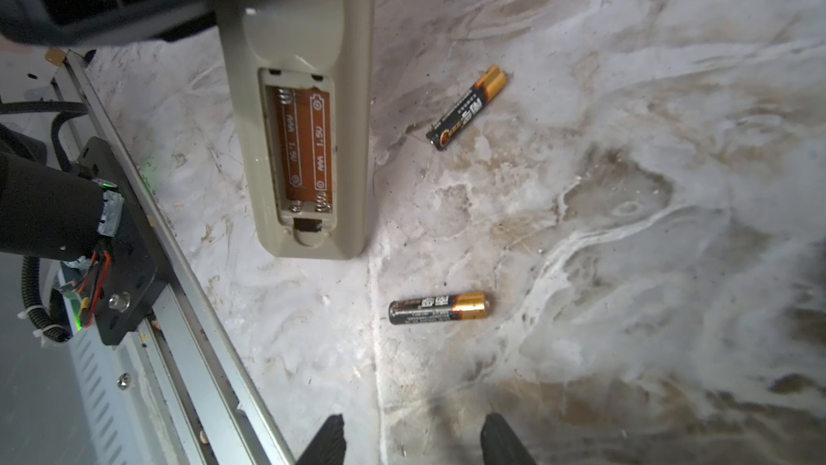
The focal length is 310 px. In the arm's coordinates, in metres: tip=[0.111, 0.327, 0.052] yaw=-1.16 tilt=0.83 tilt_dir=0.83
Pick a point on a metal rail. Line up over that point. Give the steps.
Metal rail: at (207, 364)
Where the gripper would land: (447, 408)
Offset right in the image: about -0.154 m
Offset up in the image: about 0.014 m
Image right, in the arm's axes = (cos(yaw), sin(yaw)) = (cos(-1.16), sin(-1.16)) = (0.399, -0.917)
Image up, in the arm's axes = (-sin(yaw), cos(yaw)) = (0.917, 0.399)
Move = offset right * image right + offset up * image up = -0.154 * (0.399, -0.917) + 0.014 * (0.917, 0.399) = (-0.049, 0.147) m
New position = tip + move = (0.111, 0.327) + (-0.049, 0.147) = (0.062, 0.474) m
Length of the move = sqrt((-0.049)^2 + 0.147^2) = 0.155 m
Lined up to begin with (within 0.02 m)? 0.155 >= 0.02, so no
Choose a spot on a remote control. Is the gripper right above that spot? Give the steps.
Remote control: at (302, 44)
Where the gripper would land: (447, 408)
Offset right in the image: about -0.019 m
Offset up in the image: about 0.109 m
Image right, in the arm's axes = (cos(yaw), sin(yaw)) = (cos(-1.16), sin(-1.16)) = (0.399, -0.917)
Image up, in the arm's axes = (-sin(yaw), cos(yaw)) = (0.917, 0.399)
Move = offset right * image right + offset up * image up = -0.019 * (0.399, -0.917) + 0.109 * (0.917, 0.399) = (0.092, 0.061) m
New position = tip + move = (0.111, 0.327) + (0.092, 0.061) = (0.203, 0.388) m
Length of the move = sqrt(0.092^2 + 0.061^2) = 0.110 m
Lined up (within 0.02 m)? 0.110 >= 0.02, so no
